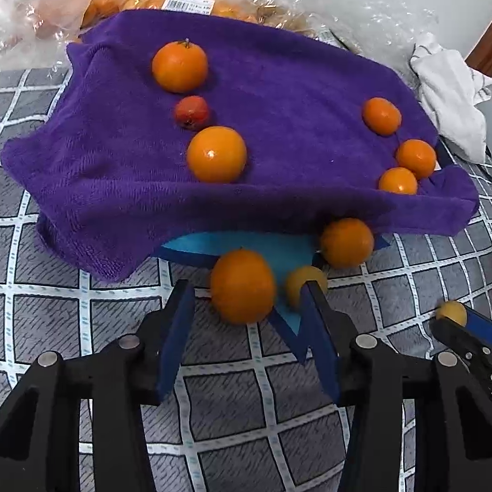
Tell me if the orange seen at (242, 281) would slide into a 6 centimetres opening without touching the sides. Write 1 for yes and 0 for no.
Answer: 1
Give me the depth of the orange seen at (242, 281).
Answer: 12.3 centimetres
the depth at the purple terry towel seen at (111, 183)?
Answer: 10.8 centimetres
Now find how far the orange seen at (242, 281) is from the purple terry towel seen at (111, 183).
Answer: 7.0 centimetres
